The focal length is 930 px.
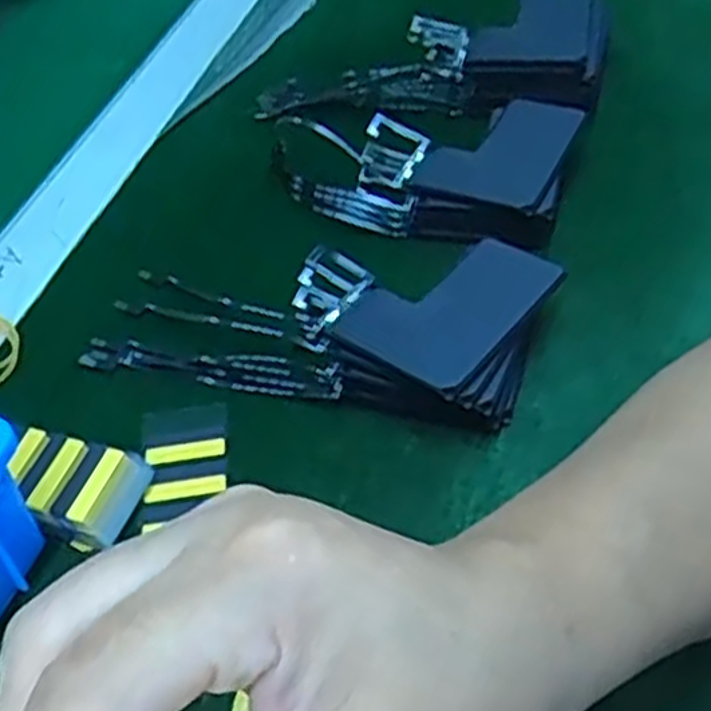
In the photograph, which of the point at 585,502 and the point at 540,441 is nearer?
the point at 585,502

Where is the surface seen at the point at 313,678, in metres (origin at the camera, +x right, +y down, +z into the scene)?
(-0.007, 0.056, 0.162)

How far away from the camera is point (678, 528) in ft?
0.717

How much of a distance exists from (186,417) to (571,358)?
0.496ft

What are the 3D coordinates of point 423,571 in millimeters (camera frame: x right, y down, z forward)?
(13, 41, 177)

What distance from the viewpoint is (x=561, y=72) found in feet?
1.490

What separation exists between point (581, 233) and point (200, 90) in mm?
240

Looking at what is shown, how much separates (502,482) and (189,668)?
0.628 ft

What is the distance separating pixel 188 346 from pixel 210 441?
0.049 meters

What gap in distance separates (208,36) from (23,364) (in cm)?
28.1

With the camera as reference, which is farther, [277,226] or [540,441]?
[277,226]

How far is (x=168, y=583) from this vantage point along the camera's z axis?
0.159m

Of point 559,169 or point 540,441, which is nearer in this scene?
point 540,441

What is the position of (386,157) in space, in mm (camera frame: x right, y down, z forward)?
(14, -93, 436)

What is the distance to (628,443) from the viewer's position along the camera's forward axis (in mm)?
245

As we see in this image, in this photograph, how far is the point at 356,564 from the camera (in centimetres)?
16.8

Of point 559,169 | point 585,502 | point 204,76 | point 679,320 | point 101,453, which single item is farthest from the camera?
point 204,76

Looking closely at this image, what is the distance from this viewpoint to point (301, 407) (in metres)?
0.359

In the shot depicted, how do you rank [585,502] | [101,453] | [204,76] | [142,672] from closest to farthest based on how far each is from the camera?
[142,672], [585,502], [101,453], [204,76]

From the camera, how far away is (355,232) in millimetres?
425

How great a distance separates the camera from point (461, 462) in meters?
0.336

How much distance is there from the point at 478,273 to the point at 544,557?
0.570 feet

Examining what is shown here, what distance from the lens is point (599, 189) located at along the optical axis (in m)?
0.429
